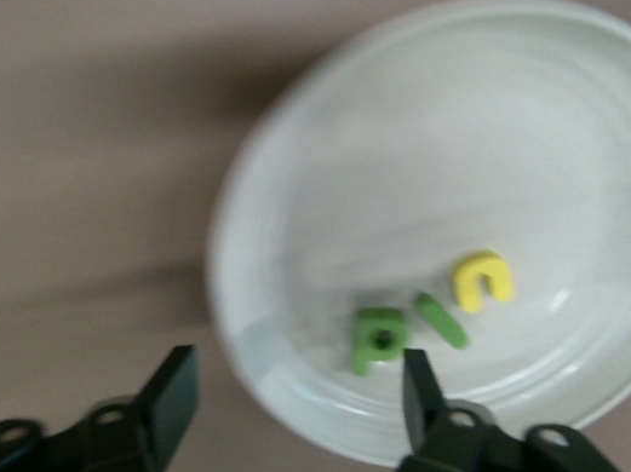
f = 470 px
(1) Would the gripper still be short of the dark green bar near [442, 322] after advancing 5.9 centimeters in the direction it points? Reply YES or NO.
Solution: NO.
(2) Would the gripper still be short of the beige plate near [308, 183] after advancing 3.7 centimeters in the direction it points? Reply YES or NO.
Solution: NO.
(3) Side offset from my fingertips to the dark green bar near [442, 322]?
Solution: Right by 58 millimeters.
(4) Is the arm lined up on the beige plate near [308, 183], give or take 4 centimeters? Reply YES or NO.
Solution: NO.
